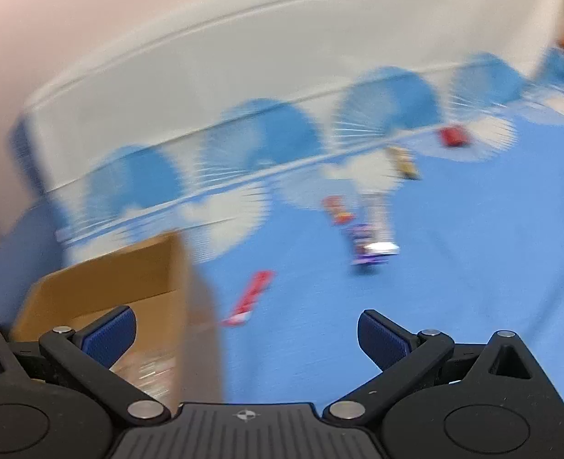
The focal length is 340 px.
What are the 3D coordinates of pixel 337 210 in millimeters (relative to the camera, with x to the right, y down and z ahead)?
(95, -33, 576)

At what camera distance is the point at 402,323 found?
0.376m

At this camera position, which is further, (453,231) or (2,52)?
(2,52)

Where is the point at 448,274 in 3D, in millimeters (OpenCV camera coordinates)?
(216, 57, 405)

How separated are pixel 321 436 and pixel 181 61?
2.313ft

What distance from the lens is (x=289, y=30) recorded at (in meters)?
0.606

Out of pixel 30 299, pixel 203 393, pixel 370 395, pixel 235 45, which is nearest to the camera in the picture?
pixel 370 395

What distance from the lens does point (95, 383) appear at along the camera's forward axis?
0.060 meters

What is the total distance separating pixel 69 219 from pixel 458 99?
92.6cm

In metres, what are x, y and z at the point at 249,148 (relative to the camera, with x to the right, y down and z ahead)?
(-0.062, -0.161, 0.666)

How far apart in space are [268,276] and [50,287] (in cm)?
36.4

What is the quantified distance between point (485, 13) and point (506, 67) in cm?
14.0

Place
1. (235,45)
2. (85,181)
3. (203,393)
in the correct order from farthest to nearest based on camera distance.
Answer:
(85,181), (235,45), (203,393)

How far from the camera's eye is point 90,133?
0.639 m

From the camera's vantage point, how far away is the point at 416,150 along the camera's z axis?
2.129 ft

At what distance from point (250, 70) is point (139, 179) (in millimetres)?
318

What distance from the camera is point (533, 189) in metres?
0.455

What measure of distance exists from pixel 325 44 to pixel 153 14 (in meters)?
0.428

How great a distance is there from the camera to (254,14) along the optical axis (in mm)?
590

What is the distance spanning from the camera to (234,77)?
2.070 feet

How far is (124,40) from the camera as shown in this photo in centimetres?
59.2

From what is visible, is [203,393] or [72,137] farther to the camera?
[72,137]

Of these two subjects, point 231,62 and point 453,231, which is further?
point 231,62
